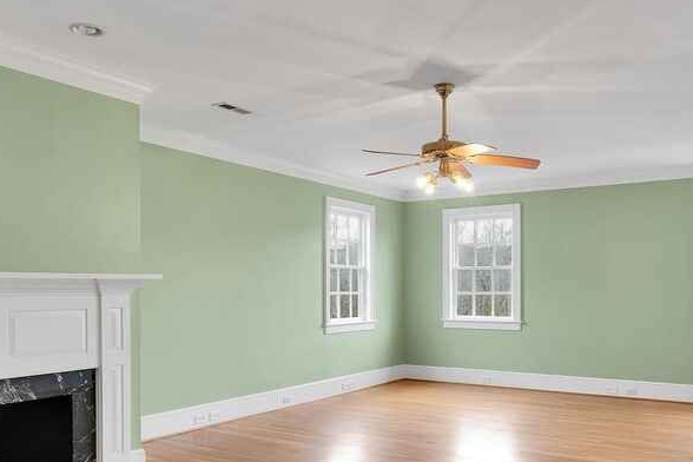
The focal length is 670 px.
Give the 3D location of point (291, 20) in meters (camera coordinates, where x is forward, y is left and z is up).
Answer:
(3.51, 0.27, 1.05)

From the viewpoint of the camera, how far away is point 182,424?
228 inches

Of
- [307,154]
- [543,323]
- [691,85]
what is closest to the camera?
[691,85]

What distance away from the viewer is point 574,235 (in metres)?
8.02

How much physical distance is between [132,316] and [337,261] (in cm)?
382

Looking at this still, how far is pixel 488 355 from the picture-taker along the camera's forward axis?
27.9ft

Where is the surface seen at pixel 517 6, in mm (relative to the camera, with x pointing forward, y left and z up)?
(3284, -817, 1054)

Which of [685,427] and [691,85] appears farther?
[685,427]

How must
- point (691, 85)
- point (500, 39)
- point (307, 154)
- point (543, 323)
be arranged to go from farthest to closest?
point (543, 323)
point (307, 154)
point (691, 85)
point (500, 39)

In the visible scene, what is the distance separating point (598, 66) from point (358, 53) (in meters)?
1.45

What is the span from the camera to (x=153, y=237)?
18.5ft

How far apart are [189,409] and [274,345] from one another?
4.19 feet

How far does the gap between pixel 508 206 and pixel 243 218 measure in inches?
141

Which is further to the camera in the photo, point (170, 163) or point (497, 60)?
point (170, 163)

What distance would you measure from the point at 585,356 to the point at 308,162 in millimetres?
3968

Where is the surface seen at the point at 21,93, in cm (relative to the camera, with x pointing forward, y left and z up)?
(398, 186, 77)

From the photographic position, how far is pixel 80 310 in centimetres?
408

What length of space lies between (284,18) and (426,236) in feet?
19.5

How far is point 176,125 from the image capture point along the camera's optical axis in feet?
18.7

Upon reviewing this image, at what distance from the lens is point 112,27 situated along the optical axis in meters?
3.64

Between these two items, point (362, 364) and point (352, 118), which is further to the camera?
point (362, 364)

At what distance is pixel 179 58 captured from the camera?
13.4 feet

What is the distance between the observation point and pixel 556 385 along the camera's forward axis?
7980mm
